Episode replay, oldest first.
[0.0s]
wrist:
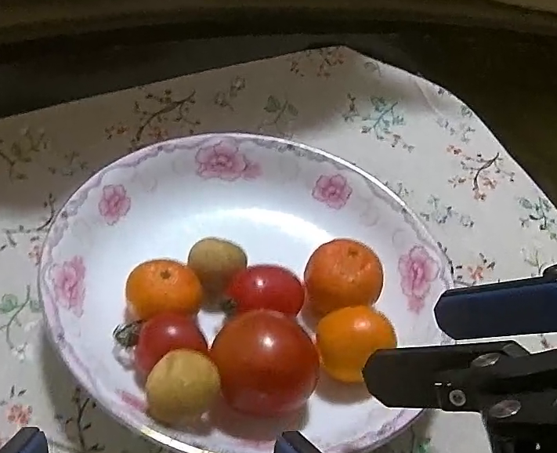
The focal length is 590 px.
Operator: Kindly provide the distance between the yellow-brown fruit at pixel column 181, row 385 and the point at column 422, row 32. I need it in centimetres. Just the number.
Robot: 34.7
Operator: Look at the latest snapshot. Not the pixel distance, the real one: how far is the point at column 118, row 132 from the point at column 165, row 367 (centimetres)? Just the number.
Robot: 18.9
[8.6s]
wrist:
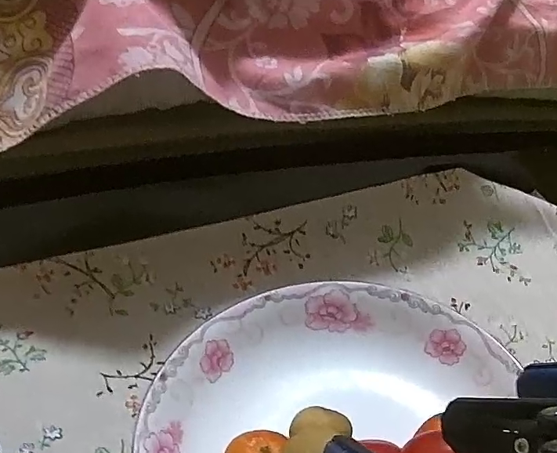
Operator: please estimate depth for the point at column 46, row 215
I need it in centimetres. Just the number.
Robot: 29.6
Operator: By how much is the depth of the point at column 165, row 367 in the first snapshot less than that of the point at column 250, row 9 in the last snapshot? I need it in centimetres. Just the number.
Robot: 9.5
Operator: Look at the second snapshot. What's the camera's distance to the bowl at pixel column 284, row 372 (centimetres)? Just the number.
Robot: 27.0
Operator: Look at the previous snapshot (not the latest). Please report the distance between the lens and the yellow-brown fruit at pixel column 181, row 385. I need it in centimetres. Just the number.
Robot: 18.8
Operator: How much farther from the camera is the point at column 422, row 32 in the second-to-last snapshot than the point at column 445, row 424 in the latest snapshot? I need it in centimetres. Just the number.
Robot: 25.2
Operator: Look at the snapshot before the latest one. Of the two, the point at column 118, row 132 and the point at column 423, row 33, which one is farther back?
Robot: point at column 423, row 33
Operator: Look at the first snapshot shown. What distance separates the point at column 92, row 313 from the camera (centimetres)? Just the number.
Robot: 23.2
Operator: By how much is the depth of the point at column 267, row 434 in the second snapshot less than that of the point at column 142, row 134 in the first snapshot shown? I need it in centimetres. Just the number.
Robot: 12.3
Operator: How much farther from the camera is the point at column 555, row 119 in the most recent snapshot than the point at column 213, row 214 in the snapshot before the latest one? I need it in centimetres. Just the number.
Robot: 10.5
